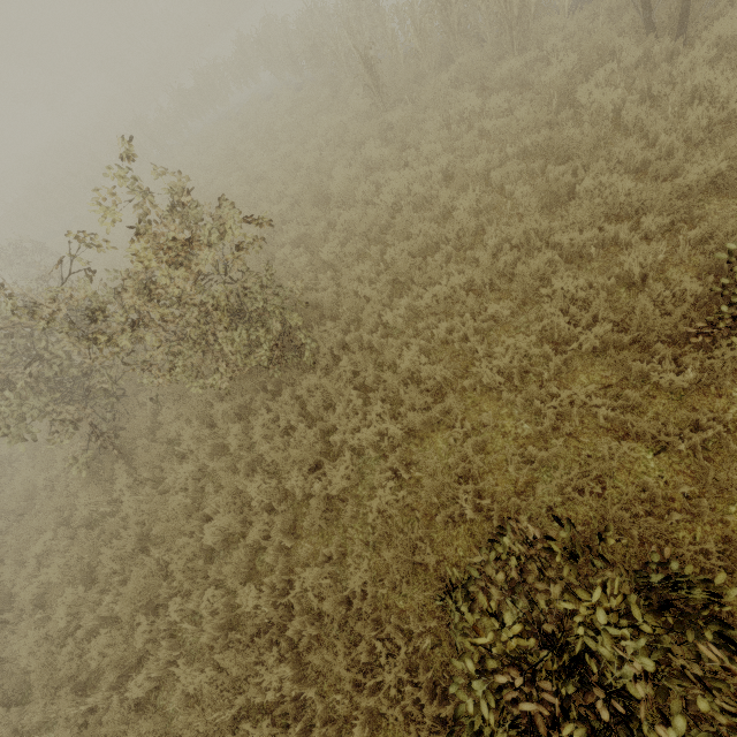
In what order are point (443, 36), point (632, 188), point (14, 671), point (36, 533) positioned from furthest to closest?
point (443, 36), point (36, 533), point (14, 671), point (632, 188)

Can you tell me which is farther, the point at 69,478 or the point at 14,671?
the point at 69,478

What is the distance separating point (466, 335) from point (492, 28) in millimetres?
8703

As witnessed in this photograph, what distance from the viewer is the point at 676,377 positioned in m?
4.26

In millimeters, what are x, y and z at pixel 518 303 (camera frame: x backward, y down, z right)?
(-6152, -1086, 2509)

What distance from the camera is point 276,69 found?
16.8 m

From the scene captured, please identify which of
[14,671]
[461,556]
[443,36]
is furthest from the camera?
[443,36]

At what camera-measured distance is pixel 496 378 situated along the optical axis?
512cm

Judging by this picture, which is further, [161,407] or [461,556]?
[161,407]

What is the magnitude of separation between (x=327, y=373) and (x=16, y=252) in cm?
1830

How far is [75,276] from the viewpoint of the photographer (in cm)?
1533

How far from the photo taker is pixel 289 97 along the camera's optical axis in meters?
14.0

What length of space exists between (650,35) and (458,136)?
379 centimetres

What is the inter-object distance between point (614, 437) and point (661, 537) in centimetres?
116

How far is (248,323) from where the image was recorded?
690cm

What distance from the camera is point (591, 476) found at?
452cm

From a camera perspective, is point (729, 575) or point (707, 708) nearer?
point (707, 708)

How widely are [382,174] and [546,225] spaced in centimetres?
493

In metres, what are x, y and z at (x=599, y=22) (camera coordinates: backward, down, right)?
(-8.40, -7.89, 5.26)

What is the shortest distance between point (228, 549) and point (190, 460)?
2078mm

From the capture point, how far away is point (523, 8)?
8.63 meters

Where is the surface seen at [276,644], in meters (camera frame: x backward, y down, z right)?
(-5.27, 3.95, -1.31)

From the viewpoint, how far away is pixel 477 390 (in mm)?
5602
